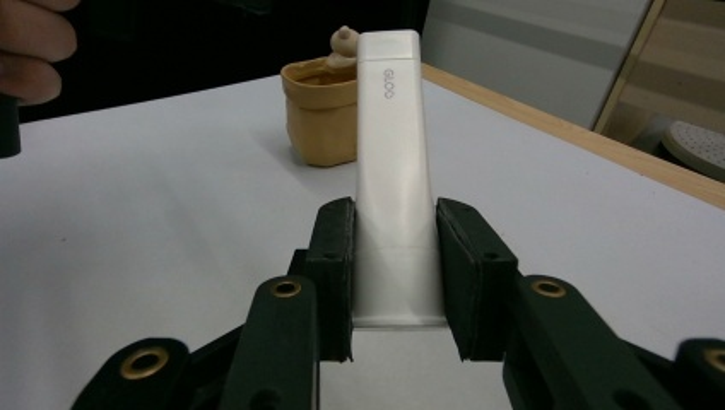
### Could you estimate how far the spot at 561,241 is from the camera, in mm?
Its depth is about 267 millimeters.

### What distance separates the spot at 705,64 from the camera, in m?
About 1.038 meters from the camera.

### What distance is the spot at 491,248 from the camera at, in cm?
6.8 centimeters, roughly.

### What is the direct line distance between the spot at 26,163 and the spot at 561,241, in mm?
I get 446 millimeters.

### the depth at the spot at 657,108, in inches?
The depth is 45.8 inches.

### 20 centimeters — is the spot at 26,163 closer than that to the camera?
no

